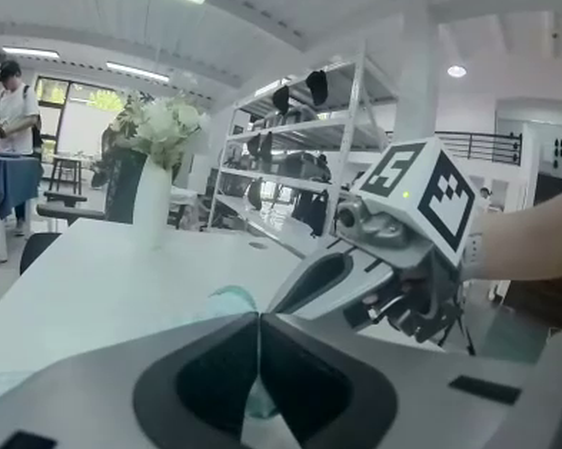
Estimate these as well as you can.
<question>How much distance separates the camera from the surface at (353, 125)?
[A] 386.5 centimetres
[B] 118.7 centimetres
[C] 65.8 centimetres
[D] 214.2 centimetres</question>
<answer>B</answer>
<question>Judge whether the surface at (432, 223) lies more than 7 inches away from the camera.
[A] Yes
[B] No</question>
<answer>B</answer>
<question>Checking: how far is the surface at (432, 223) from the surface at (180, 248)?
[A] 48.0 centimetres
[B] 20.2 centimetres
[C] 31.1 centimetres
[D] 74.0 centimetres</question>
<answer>A</answer>
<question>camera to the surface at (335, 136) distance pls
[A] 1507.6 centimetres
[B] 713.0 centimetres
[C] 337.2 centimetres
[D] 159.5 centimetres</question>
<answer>D</answer>
